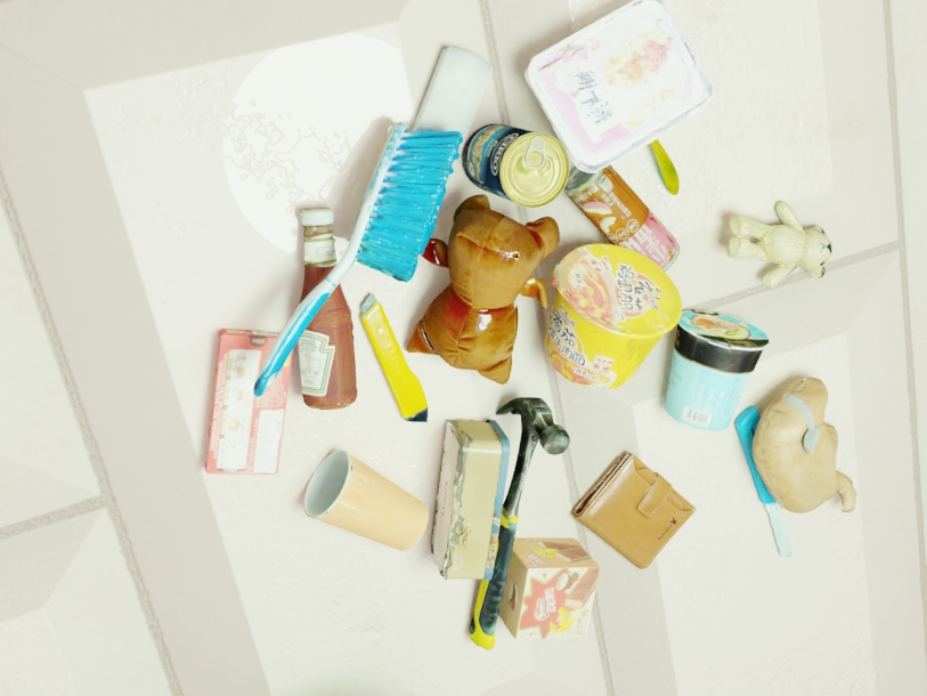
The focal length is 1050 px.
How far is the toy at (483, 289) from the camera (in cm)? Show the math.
Edge pixels: (505, 215), (453, 367)
True size ≈ 16.9 cm
Apparent size = √((505 − 453)² + (367 − 215)²) = 161 px
Depth = focal length × true size / apparent size = 1050 × 16.9 / 161 = 110.2 cm
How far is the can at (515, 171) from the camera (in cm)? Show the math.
Edge pixels: (461, 165), (570, 165)
True size ≈ 11.2 cm
Apparent size = 570 − 461 = 109 px
Depth = focal length × true size / apparent size = 1050 × 11.2 / 109 = 107.9 cm
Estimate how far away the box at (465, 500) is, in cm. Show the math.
Edge pixels: (480, 420), (458, 579)
True size ≈ 18.0 cm
Apparent size = √((480 − 458)² + (579 − 420)²) = 161 px
Depth = focal length × true size / apparent size = 1050 × 18.0 / 161 = 117.4 cm
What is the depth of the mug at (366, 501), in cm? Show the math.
Edge pixels: (309, 479), (427, 526)
True size ≈ 13.9 cm
Apparent size = √((427 − 309)² + (526 − 479)²) = 127 px
Depth = focal length × true size / apparent size = 1050 × 13.9 / 127 = 114.9 cm
